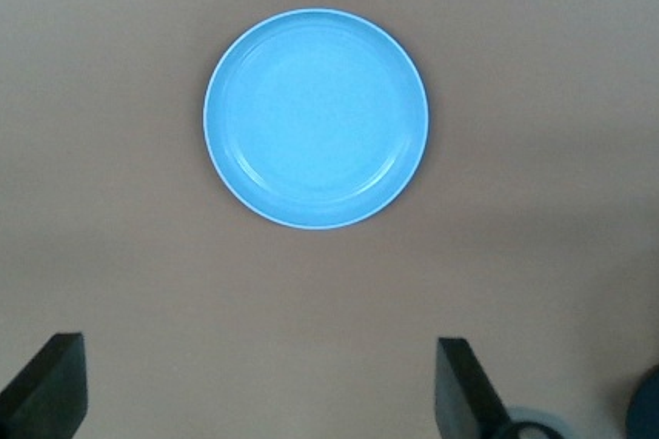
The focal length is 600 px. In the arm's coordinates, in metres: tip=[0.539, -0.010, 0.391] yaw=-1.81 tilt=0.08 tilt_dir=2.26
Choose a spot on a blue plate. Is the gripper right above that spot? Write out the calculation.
Blue plate: pixel (317, 105)
Going straight down, the gripper lands at: (309, 125)
Error right in the image: about 0.008 m
Error up in the image: about 0.018 m
Image right, in the arm's axes = (cos(yaw), sin(yaw)) = (cos(-1.81), sin(-1.81)) = (-0.237, -0.972)
Image up, in the arm's axes = (-sin(yaw), cos(yaw)) = (0.972, -0.237)
Move = error right * image right + error up * image up = 0.008 * (-0.237, -0.972) + 0.018 * (0.972, -0.237) = (0.016, -0.012) m
New position = tip + move = (0.539, -0.010) + (0.016, -0.012) = (0.555, -0.022) m
Distance to move = sqrt(0.016^2 + (-0.012)^2) = 0.02000 m
Lined up (within 0.02 m)? 0.02000 >= 0.02, so no
